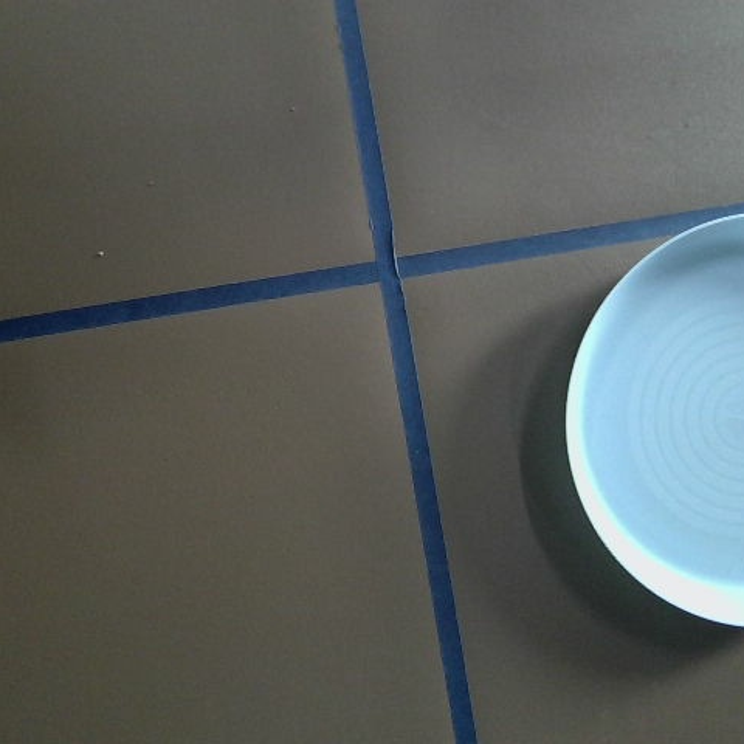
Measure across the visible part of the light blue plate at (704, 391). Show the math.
Real size ≈ 18.0 cm
Edge pixels: (703, 225), (703, 616)
Size in pixels = 616 − 225 = 391 px
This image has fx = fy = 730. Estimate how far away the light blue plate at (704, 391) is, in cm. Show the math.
Depth = focal length × real size / size in pixels = 730 × 18.0 / 391 = 33.6 cm
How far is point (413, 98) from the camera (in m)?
0.333
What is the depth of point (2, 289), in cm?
33.1
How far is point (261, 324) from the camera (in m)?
0.331
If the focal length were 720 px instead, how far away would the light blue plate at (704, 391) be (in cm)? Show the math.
Depth = focal length × real size / size in pixels = 720 × 18.0 / 391 = 33.1 cm
